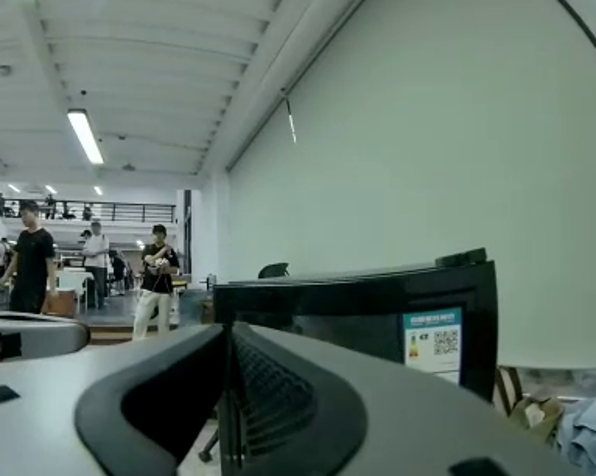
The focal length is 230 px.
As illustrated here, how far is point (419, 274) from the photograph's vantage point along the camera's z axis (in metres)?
0.273

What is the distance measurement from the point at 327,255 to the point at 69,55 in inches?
107.34

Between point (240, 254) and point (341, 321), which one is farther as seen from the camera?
point (240, 254)

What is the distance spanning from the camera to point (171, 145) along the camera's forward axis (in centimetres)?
285.1

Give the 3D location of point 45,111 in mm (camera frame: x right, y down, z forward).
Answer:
(-2793, -1426, 1426)

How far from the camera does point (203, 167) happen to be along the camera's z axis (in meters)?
3.442

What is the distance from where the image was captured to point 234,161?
301.8 centimetres

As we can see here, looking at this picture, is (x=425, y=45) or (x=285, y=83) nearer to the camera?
(x=425, y=45)

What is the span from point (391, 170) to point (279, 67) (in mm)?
1271

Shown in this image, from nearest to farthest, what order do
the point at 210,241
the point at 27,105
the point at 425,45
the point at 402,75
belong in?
1. the point at 425,45
2. the point at 402,75
3. the point at 27,105
4. the point at 210,241

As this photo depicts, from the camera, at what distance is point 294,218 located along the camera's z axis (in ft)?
6.169

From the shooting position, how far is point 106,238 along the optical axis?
11.105ft

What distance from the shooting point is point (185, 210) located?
370.4 centimetres

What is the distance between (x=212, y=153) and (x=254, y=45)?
171.0 centimetres

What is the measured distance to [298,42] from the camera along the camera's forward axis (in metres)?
1.402

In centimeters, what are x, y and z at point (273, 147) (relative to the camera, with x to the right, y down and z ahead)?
(-21.4, -86.8, 213.3)

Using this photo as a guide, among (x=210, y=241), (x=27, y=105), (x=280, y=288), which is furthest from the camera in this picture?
(x=210, y=241)

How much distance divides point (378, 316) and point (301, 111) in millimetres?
1825

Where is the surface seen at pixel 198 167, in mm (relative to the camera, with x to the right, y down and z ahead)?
(-1655, -1201, 3583)

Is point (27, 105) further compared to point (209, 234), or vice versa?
point (209, 234)

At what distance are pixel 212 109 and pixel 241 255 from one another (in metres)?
1.811

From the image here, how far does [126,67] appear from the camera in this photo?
1.414m

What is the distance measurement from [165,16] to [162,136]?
5.744ft
